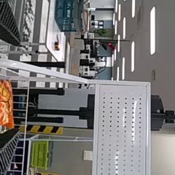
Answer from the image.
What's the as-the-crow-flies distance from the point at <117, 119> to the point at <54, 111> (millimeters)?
1010 mm
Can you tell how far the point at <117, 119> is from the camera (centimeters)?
About 54.6 cm from the camera.
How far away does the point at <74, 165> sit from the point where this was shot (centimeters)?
About 212.4 cm.
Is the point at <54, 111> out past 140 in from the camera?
no
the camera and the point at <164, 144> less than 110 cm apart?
no
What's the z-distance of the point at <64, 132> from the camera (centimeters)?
Roughly 219.5 cm.
